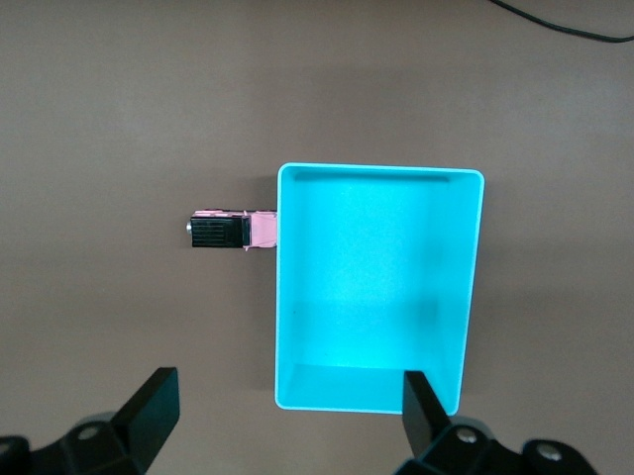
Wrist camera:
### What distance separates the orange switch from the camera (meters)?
not visible

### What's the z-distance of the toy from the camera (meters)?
roughly 0.522 m

